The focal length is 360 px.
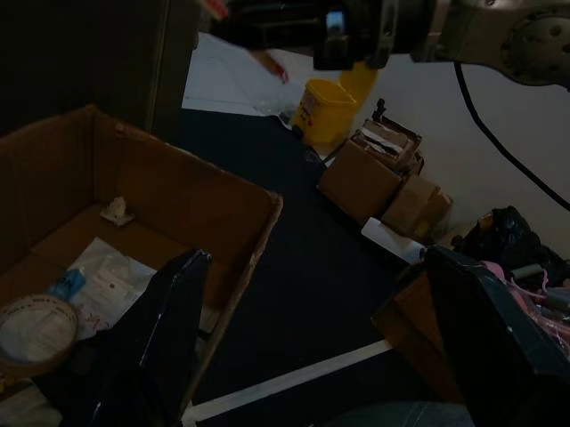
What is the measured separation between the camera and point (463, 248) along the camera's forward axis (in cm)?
109.6

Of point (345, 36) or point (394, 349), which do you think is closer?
point (345, 36)

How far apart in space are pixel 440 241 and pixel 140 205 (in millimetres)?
1045

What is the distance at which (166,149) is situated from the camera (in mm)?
519

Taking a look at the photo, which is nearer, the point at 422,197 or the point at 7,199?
the point at 7,199

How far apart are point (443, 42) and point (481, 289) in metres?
0.194

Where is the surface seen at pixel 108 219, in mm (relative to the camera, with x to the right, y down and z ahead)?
(-282, 10, 566)

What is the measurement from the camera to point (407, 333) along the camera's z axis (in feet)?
3.283

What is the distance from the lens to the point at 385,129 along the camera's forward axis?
1.325m

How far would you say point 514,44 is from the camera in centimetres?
22.0

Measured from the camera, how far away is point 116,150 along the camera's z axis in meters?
0.533

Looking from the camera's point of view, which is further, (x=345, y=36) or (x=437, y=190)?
(x=437, y=190)

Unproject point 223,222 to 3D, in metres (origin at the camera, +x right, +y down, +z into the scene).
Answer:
(-0.102, 0.016, 0.562)

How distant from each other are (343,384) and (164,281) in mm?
943

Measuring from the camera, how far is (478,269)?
0.279 feet

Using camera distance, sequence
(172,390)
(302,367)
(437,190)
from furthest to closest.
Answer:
1. (437,190)
2. (302,367)
3. (172,390)

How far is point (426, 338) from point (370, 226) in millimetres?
440

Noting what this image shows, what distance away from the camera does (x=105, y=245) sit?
1.572 feet

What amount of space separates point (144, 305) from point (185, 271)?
0.014m

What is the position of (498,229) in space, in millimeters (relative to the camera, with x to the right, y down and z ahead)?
(620, 49, 1084)

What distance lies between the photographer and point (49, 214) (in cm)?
50.3

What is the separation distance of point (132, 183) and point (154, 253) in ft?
0.373

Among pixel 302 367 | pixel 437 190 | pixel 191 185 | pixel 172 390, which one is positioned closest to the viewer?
pixel 172 390
